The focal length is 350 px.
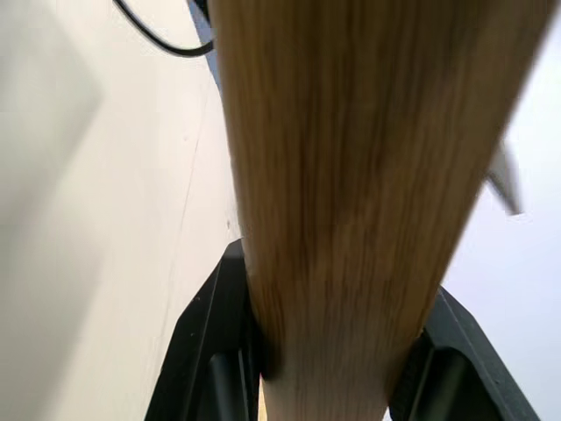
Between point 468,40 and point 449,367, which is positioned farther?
point 449,367

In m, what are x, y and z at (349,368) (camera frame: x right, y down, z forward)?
(0.014, 0.029, 0.064)

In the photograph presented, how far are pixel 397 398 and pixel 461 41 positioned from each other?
0.065 m

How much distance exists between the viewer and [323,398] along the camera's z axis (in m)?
0.071

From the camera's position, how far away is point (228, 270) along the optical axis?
0.072 meters

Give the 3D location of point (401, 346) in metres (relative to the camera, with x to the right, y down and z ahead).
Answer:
(0.022, 0.024, 0.061)

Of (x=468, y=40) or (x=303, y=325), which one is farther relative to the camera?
(x=303, y=325)

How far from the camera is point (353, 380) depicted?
2.60 inches

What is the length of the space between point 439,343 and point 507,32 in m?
0.047

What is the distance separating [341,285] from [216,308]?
24 mm

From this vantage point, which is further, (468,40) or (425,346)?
(425,346)

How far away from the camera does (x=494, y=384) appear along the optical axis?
0.180ft

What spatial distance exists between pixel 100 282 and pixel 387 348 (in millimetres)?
212

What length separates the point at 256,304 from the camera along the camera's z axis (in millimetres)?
63

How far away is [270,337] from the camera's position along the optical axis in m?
0.064

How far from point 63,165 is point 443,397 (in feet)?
0.780

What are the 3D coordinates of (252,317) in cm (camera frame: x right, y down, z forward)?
(-0.4, 2.0, 6.5)

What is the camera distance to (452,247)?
0.054 m

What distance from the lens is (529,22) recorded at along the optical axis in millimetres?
39

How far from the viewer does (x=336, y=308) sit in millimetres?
56
